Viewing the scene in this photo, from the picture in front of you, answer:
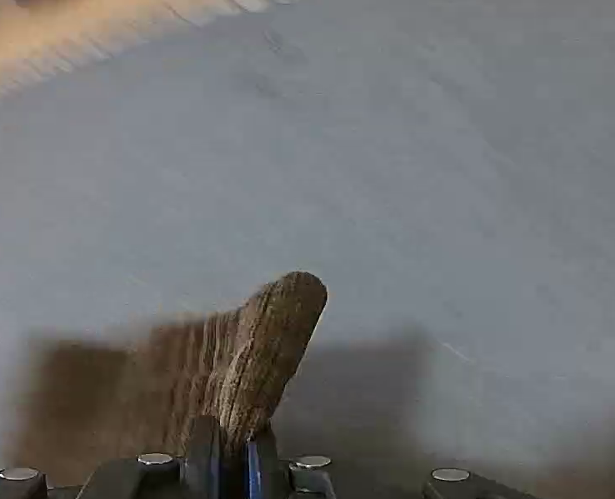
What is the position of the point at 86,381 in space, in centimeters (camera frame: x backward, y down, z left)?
(-33.6, 7.6, 12.7)

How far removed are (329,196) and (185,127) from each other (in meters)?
0.170

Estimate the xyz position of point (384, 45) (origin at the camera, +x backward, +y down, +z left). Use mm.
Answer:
(-404, -138, -54)

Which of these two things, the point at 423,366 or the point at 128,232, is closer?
the point at 423,366

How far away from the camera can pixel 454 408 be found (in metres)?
0.231

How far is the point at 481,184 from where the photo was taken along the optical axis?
29.3 cm

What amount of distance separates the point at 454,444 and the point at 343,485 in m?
0.147

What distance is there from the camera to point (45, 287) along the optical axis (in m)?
0.419

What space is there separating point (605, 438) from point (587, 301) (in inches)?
2.30

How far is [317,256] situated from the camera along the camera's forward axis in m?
0.314

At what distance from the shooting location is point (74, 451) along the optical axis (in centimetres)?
30.5

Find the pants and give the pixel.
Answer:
(256,359)

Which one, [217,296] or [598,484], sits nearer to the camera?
[598,484]

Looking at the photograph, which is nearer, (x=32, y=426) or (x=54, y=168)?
(x=32, y=426)

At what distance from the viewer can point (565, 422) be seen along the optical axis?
0.207 m

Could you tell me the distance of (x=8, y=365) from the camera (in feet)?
1.267

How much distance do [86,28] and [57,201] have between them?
0.314 meters

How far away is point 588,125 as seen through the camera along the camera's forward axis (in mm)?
285
